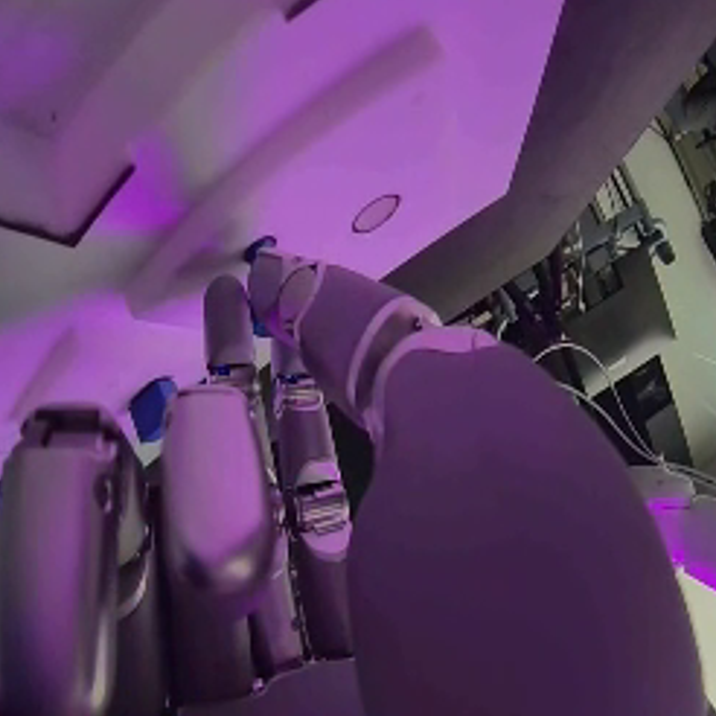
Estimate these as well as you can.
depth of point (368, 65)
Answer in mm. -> Around 90 millimeters
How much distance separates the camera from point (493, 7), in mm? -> Around 90 millimeters
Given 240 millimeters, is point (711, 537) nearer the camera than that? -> No
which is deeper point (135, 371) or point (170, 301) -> Point (135, 371)
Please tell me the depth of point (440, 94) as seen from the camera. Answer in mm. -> Around 114 millimeters
